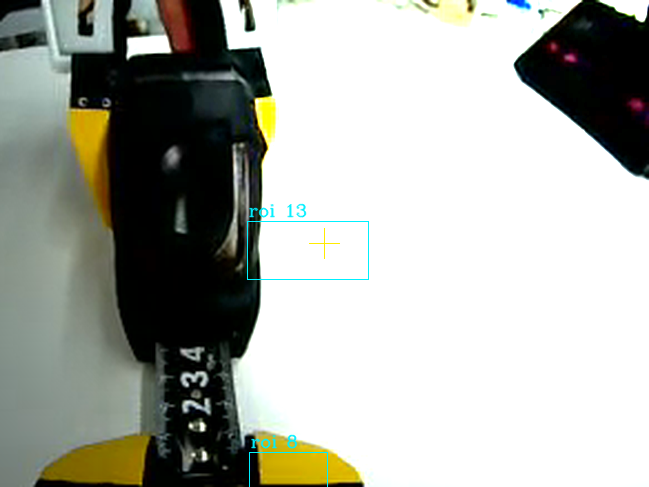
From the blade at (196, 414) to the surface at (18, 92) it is thirty-two centimetres.
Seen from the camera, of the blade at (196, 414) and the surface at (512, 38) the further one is the surface at (512, 38).
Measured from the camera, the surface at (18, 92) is thirty centimetres away.
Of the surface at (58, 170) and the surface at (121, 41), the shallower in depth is the surface at (121, 41).
